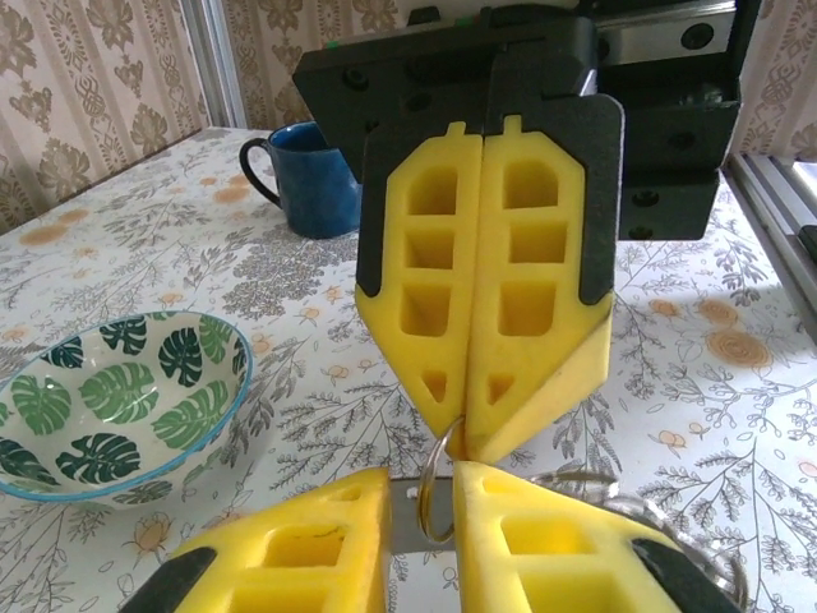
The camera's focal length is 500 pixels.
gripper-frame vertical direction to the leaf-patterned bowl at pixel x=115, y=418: Down
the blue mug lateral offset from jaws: Left 84 millimeters
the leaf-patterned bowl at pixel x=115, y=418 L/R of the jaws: Left
